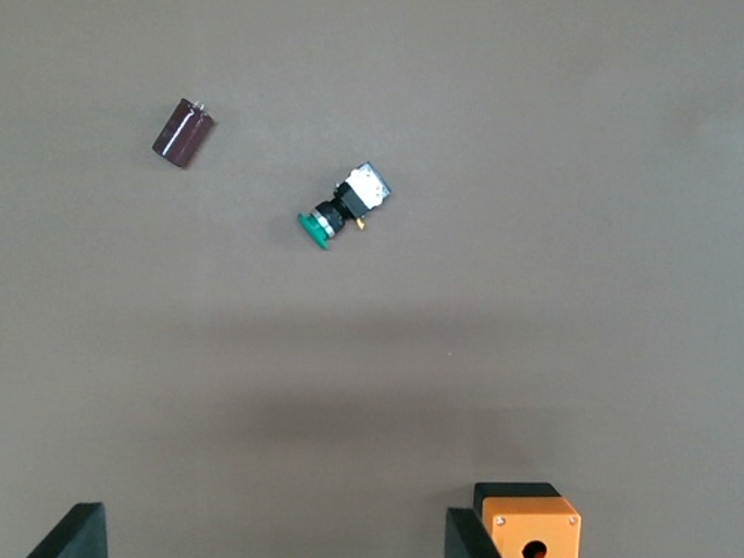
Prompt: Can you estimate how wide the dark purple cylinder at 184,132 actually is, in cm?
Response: That'd be about 3.1 cm.

